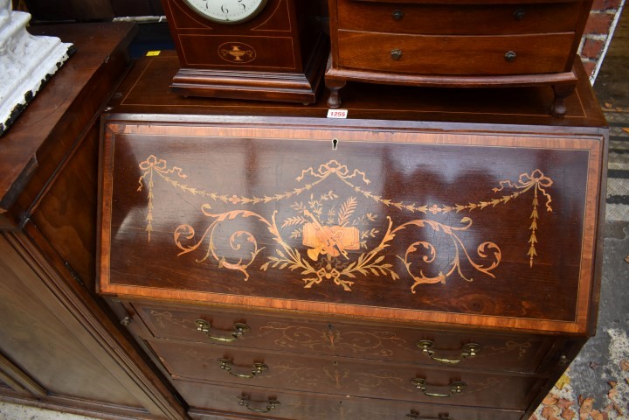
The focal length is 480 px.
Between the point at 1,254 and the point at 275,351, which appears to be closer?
the point at 1,254

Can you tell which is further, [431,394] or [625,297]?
[625,297]

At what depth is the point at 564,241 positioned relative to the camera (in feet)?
3.54

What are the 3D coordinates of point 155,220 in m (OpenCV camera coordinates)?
(-0.41, 0.03, 1.22)

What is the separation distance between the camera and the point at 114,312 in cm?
134

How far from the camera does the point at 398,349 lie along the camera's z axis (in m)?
1.27

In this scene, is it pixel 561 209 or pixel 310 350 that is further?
pixel 310 350

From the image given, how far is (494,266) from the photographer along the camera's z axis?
1102mm

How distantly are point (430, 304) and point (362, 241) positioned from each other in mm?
213

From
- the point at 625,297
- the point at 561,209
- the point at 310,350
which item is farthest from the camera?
the point at 625,297

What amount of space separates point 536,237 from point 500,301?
0.17 meters

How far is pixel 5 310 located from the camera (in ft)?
4.52

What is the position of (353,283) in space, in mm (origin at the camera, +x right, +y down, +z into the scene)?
(93, 175, 1142)

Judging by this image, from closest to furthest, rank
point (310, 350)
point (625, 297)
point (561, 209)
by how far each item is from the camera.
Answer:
point (561, 209) → point (310, 350) → point (625, 297)

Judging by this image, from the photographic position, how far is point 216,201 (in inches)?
47.1

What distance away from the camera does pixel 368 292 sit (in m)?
1.14

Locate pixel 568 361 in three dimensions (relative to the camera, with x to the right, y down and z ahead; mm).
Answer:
(620, 370, 1166)

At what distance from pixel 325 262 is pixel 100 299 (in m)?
0.63

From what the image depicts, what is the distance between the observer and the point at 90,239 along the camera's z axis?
4.09 feet

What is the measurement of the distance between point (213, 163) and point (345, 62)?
0.41 m

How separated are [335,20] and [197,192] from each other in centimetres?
53

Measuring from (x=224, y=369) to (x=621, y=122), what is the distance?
2.47 m

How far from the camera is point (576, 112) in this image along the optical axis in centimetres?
114
